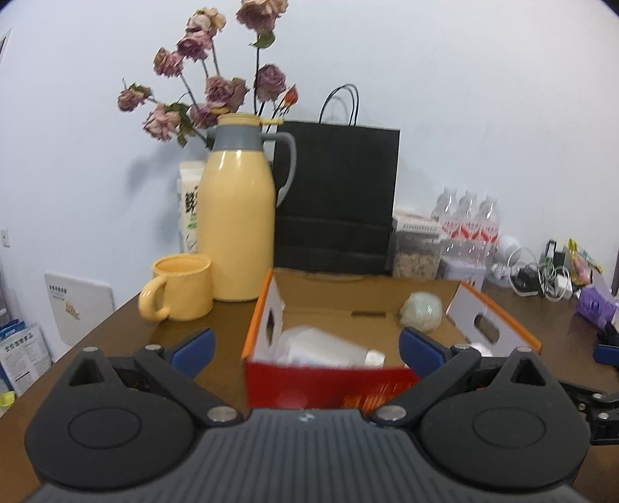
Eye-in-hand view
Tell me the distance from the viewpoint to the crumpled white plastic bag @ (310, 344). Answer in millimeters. Looking through the camera, the crumpled white plastic bag @ (310, 344) is about 292 millimeters away.
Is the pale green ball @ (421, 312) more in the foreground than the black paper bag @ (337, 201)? Yes.
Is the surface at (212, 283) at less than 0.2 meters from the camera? No.
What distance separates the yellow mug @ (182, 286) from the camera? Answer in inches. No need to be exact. The camera is separated from the yellow mug @ (182, 286) by 15 inches.
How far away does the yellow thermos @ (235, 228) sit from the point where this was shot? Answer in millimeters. The yellow thermos @ (235, 228) has a depth from the camera of 446 millimeters.
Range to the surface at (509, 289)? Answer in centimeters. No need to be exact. The distance between the lens and the surface at (509, 289) is 61 centimeters.
